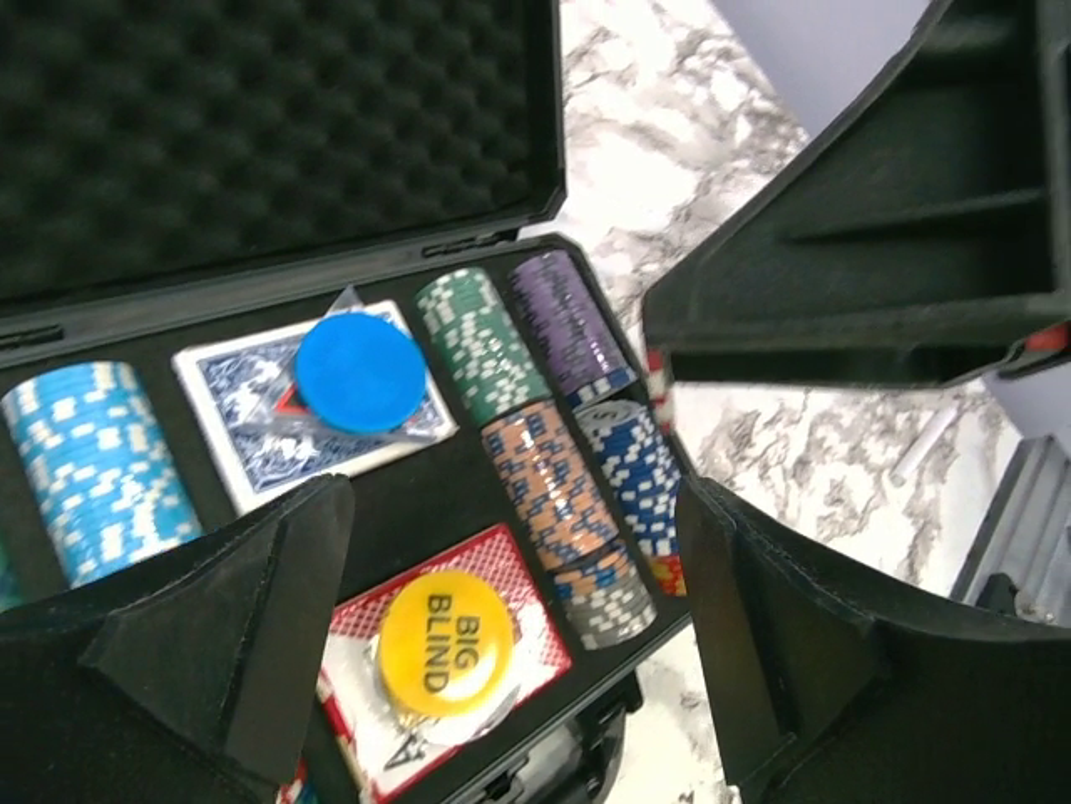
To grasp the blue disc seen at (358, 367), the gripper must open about 1.9 inches.
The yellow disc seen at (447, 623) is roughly 1.9 inches across.
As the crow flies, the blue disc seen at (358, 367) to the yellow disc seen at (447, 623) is 3.9 inches.
